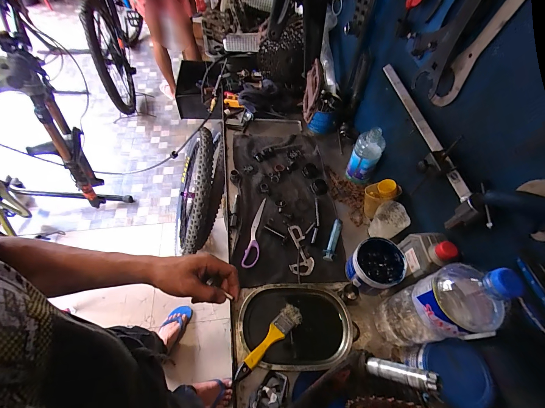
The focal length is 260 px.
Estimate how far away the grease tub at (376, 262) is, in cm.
55.9
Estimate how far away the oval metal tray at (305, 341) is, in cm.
51.7
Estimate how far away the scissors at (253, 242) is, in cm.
63.4
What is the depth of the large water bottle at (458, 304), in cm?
41.6
